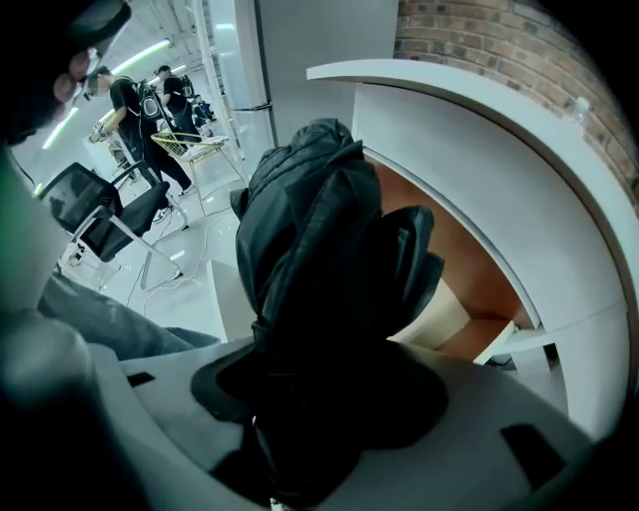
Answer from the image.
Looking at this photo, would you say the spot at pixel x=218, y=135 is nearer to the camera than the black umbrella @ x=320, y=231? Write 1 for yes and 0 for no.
0
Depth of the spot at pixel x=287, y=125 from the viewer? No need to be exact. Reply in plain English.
Approximately 358 millimetres.
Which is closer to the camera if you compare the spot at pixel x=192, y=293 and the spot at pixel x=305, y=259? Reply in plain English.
It's the spot at pixel x=305, y=259.
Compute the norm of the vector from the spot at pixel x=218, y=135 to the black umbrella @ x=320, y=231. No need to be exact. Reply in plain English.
approx 1361 millimetres
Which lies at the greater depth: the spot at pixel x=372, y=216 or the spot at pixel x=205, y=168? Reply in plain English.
It's the spot at pixel x=205, y=168.
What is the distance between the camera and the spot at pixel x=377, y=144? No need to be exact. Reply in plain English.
141 millimetres, roughly.
